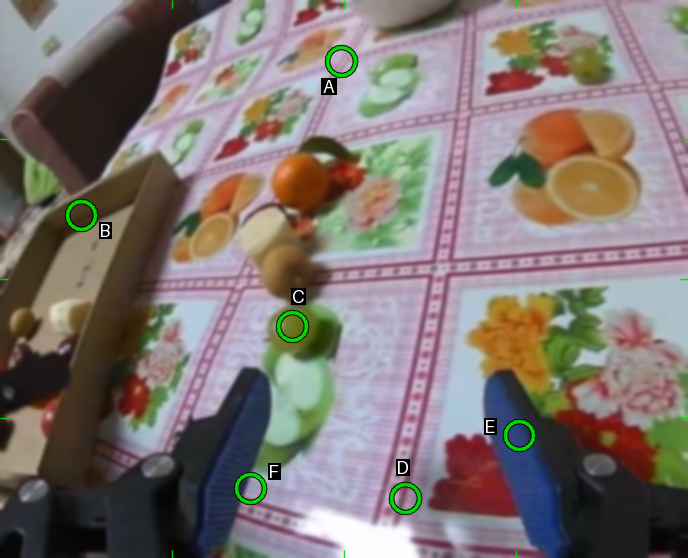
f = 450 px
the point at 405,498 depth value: 14.5 cm
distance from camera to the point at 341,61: 39.0 cm
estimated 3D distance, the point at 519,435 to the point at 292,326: 13.0 cm
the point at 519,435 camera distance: 8.8 cm
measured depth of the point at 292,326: 20.3 cm
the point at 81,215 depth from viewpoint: 43.4 cm
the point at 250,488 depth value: 17.7 cm
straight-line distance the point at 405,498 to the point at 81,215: 44.8 cm
